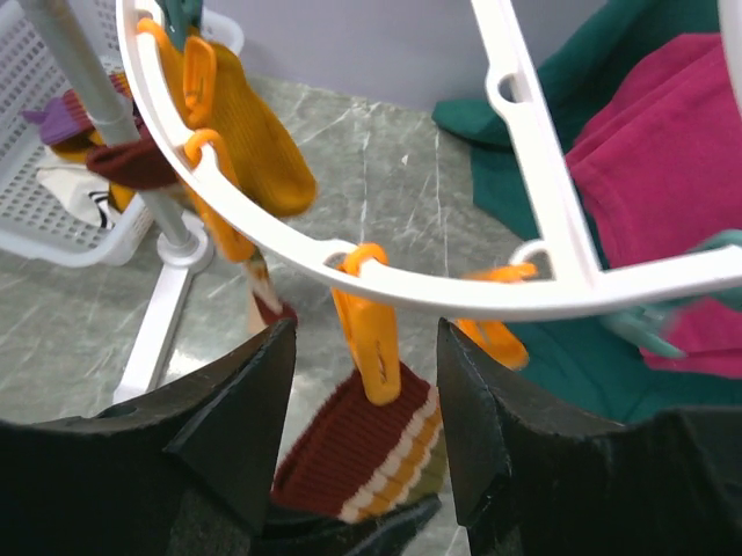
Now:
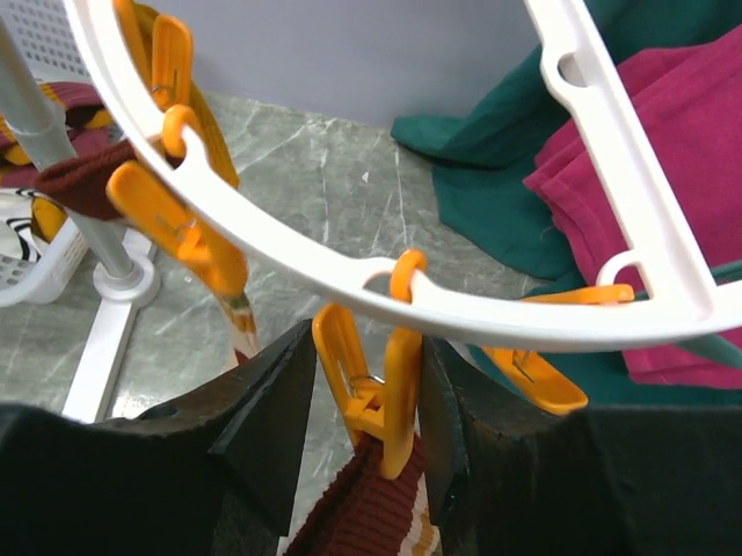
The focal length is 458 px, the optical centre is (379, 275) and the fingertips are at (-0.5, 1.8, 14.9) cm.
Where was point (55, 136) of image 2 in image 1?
[124, 124]
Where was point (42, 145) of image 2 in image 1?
[114, 131]
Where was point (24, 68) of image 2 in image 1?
[100, 69]
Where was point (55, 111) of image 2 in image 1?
[125, 104]
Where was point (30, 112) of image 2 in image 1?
[105, 105]
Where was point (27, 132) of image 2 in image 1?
[102, 121]
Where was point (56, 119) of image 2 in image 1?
[125, 111]
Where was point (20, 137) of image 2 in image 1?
[96, 124]
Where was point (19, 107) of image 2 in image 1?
[95, 99]
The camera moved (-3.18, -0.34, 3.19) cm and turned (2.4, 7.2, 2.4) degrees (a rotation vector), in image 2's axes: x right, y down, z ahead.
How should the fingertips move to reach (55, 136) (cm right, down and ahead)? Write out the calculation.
In image 1: (124, 124)
Lens distortion: small
With the camera's turn undone = (124, 124) rotated by (-2.4, -7.2, -2.4) degrees = (40, 146)
Parallax in x = 40 - 55 = -15 px
Pixels from centre = 40 - 379 = -339 px
Depth = (focal length * move right - pixels from centre * move ahead) / parallax = (458 * (-3.18) - (-339) * 3.19) / (-15) = (-1456.44 - (-1081.41)) / (-15) = -375.03 / (-15) = 25.0 cm
Right of the camera ≈ -18.0 cm
Down from the camera ≈ -7.7 cm
From the fingertips = (right, down, depth) - fingertips = (-18.0, -7.7, 25.0) - (-0.5, 1.8, 14.9) = (-17.5, -9.5, 10.1) cm
Would the fingertips close on that exact spot? no
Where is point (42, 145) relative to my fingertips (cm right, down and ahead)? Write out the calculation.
In image 1: (114, 131)
Lens distortion: small
With the camera's turn undone = (114, 131) rotated by (-2.4, -7.2, -2.4) degrees = (29, 154)
Parallax in x = 29 - 42 = -13 px
Pixels from centre = 29 - 379 = -350 px
Depth = (focal length * move right - pixels from centre * move ahead) / parallax = (458 * (-3.18) - (-350) * 3.19) / (-13) = (-1456.44 - (-1116.5)) / (-13) = -339.94 / (-13) = 26.1 cm
Right of the camera ≈ -19.5 cm
Down from the camera ≈ -7.6 cm
From the fingertips = (right, down, depth) - fingertips = (-19.5, -7.6, 26.1) - (-0.5, 1.8, 14.9) = (-19.0, -9.4, 11.2) cm
Would the fingertips close on that exact spot? no
